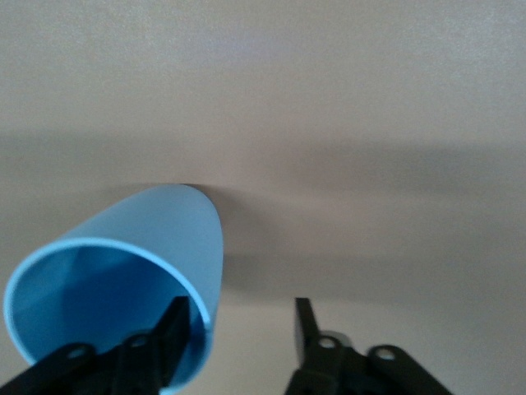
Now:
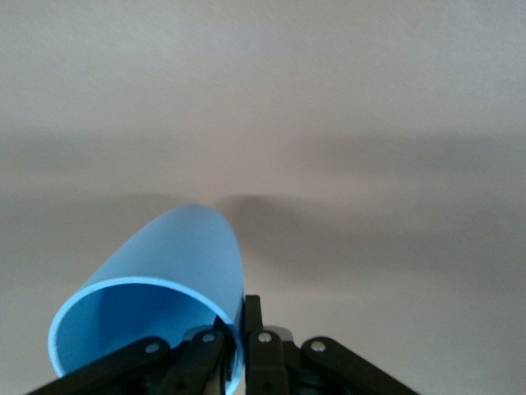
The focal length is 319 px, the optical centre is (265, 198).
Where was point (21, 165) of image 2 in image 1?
out of view
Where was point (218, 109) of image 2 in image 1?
[132, 52]
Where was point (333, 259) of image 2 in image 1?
[286, 257]
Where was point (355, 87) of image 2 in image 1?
[312, 27]
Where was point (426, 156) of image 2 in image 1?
[403, 125]
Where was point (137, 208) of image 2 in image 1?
[33, 185]
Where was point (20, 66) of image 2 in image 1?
out of view
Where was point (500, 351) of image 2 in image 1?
[488, 374]
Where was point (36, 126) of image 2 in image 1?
out of view
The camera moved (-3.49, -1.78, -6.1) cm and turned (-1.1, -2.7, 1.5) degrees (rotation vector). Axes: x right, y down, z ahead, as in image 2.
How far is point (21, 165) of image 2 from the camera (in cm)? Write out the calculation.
Same point in image 1: out of view, so can't triangulate
Depth ≈ 27.9 cm
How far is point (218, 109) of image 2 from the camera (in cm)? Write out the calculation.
Same point in image 1: (132, 52)
Lens distortion: small
Without the rotation = (132, 52) rotated by (1.1, 2.7, -1.5) degrees = (144, 51)
Shift in x = 144 - 218 = -74 px
Pixels from centre = 144 - 265 = -121 px
Depth = (focal length · move right - pixels from centre · move ahead) / shift = (319 · (-3.49) - (-121) · (-6.1)) / (-74) = (-1113.31 - 738.1) / (-74) = -1851.41 / (-74) = 25.0 cm
